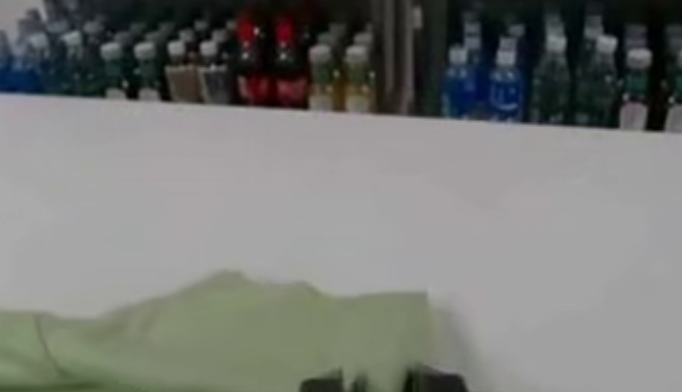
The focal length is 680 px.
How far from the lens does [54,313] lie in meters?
0.332

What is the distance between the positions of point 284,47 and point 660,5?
0.700 metres

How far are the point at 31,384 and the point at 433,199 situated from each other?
0.225m

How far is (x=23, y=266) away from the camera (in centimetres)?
36.7

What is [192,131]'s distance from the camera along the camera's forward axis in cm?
48.7

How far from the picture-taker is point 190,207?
1.321ft

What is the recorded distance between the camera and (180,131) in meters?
0.489

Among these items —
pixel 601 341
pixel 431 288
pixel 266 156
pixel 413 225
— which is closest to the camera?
pixel 601 341

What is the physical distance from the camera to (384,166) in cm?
42.4

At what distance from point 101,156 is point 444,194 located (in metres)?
0.237

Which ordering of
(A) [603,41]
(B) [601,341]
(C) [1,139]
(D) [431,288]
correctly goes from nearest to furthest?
(B) [601,341] → (D) [431,288] → (C) [1,139] → (A) [603,41]

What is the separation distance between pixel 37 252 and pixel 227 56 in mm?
993

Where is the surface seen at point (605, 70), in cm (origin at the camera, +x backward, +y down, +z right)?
(-111.9, -20.7, 43.8)

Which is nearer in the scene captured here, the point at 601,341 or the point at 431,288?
the point at 601,341

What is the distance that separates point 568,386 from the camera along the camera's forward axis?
0.868 feet

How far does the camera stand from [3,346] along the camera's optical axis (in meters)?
0.307

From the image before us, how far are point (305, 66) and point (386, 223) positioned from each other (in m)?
0.944

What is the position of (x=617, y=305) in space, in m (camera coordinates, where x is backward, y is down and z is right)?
(-0.301, 0.050, 0.126)

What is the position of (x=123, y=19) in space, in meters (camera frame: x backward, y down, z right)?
(-1.517, -0.382, -0.472)

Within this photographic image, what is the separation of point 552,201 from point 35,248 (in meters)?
0.290

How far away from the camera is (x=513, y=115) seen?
1.199m

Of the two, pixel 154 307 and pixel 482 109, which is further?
pixel 482 109
